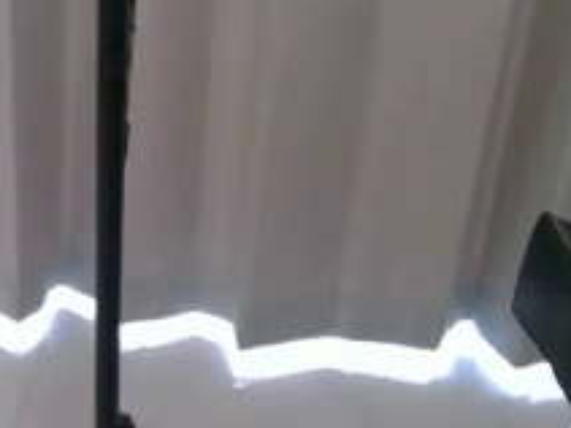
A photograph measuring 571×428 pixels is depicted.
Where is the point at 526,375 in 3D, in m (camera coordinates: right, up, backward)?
(0.338, -0.234, -1.344)

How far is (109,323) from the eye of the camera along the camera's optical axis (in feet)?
2.599

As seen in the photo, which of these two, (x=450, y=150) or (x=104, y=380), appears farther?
(x=450, y=150)

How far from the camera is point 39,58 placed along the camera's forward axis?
1.169m

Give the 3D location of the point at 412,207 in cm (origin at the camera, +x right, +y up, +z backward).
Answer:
(16.9, 0.7, -127.9)

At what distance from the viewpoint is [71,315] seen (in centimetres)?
131.5

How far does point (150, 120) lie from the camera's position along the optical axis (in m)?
1.232

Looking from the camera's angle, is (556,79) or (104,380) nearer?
(104,380)

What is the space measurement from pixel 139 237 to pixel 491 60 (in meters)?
0.531

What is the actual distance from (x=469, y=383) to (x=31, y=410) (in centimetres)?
62.5

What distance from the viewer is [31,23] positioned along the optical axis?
1.136 meters

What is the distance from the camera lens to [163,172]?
49.85 inches

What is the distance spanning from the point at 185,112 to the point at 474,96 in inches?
14.86

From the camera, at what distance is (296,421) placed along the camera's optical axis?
1.197 m

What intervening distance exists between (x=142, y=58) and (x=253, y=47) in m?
0.147

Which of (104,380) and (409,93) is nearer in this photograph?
(104,380)

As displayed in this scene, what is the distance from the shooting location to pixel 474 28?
1.178 metres

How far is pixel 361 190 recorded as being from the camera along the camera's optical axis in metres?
1.268

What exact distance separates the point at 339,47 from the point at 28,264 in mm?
543

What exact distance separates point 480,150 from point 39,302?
2.195 ft

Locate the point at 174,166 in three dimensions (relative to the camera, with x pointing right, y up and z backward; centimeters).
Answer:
(-16.1, 6.7, -126.5)
